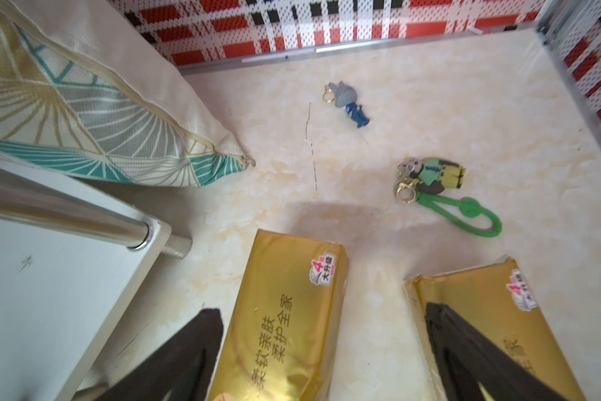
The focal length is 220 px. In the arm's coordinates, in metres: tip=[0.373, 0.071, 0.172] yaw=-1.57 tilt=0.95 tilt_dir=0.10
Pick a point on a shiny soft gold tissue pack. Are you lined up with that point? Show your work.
Shiny soft gold tissue pack: pixel (279, 348)
Where the gripper would land if it went straight down: (345, 324)
Gap right in the image ≈ -0.045 m
Gap up in the image ≈ -0.015 m
Image right, in the arm's axes = (cos(yaw), sin(yaw)) = (cos(-1.57), sin(-1.57)) = (0.001, -1.000)
Image up, in the arm's axes = (-sin(yaw), cos(yaw)) = (1.000, 0.001)
Move = gap right × image right + gap up × image up = -0.045 × (0.001, -1.000) + (-0.015) × (1.000, 0.001) = (-0.015, 0.045) m
New position = tip + move = (0.373, 0.071) + (-0.015, 0.045) = (0.358, 0.116) m
Length of the move = √((-0.015)² + 0.045²) = 0.047 m
Lined up (within 0.02 m)? 0.047 ≥ 0.02, so no
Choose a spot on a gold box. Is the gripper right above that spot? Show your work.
Gold box: pixel (488, 294)
Where the gripper would land if it went straight down: (345, 324)
Gap right in the image ≈ 0.110 m
Gap up in the image ≈ 0.019 m
Image right, in the arm's axes = (cos(yaw), sin(yaw)) = (cos(-1.57), sin(-1.57)) = (0.001, -1.000)
Image up, in the arm's axes = (-sin(yaw), cos(yaw)) = (1.000, 0.001)
Move = gap right × image right + gap up × image up = 0.110 × (0.001, -1.000) + 0.019 × (1.000, 0.001) = (0.019, -0.110) m
New position = tip + move = (0.373, 0.071) + (0.019, -0.110) = (0.392, -0.039) m
Length of the move = √(0.019² + (-0.110)²) = 0.112 m
Lined up (within 0.02 m)? 0.112 ≥ 0.02, so no
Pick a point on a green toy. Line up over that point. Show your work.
Green toy: pixel (439, 171)
Where the gripper would land if it went straight down: (345, 324)
Gap right in the image ≈ 0.119 m
Gap up in the image ≈ 0.150 m
Image right, in the arm's axes = (cos(yaw), sin(yaw)) = (cos(-1.57), sin(-1.57)) = (0.001, -1.000)
Image up, in the arm's axes = (-sin(yaw), cos(yaw)) = (1.000, 0.001)
Move = gap right × image right + gap up × image up = 0.119 × (0.001, -1.000) + 0.150 × (1.000, 0.001) = (0.150, -0.119) m
New position = tip + move = (0.373, 0.071) + (0.150, -0.119) = (0.523, -0.048) m
Length of the move = √(0.150² + (-0.119)²) = 0.191 m
Already lined up (within 0.02 m)? 0.191 ≥ 0.02, so no
